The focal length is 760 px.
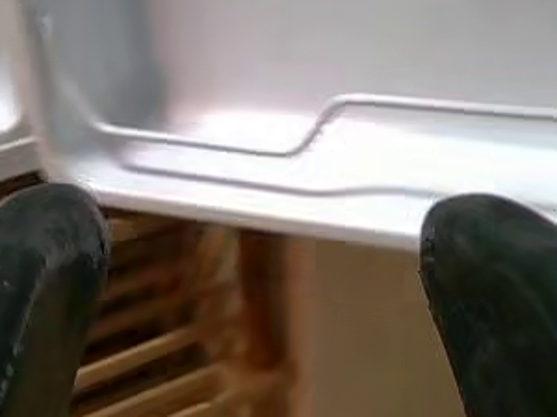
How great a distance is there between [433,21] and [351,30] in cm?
3.4

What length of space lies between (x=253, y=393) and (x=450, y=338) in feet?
1.810

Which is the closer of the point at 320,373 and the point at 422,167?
the point at 422,167

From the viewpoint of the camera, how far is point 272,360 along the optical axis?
2.002ft

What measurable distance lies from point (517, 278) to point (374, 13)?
0.817 feet

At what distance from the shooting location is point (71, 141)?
320 mm

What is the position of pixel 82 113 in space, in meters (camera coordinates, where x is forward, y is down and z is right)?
(0.303, -0.039, -0.080)

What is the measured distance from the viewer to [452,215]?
0.313 feet

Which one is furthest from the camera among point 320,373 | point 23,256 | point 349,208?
point 320,373

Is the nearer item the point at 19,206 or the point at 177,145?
the point at 19,206

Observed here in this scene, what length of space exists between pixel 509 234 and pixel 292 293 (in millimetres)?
478

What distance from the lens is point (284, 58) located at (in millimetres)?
335

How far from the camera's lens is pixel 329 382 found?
23.18 inches

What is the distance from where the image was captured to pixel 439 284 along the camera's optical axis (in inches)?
3.85

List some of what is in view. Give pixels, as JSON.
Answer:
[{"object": "thin wire rail", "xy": [383, 102]}]

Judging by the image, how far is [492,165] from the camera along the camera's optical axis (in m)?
0.310

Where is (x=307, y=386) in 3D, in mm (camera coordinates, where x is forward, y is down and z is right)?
(597, 136, 21)

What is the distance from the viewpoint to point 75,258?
8.4 centimetres
